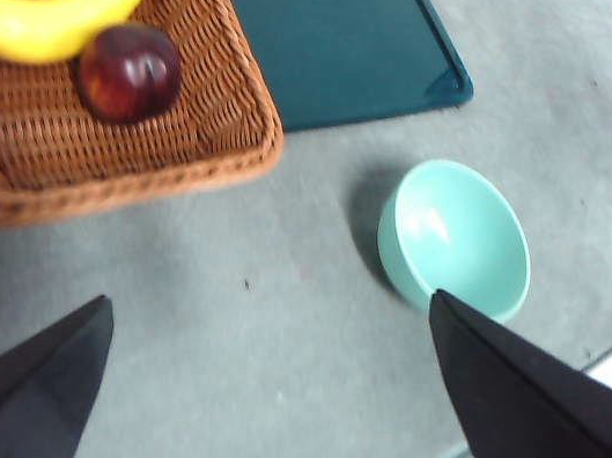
width (the dark maroon plum) - 6.6 centimeters
the teal bowl camera range - 44.9 centimeters
which farther the dark green flat tray vs the brown wicker basket - The dark green flat tray
the dark maroon plum distance to camera - 30.5 centimeters
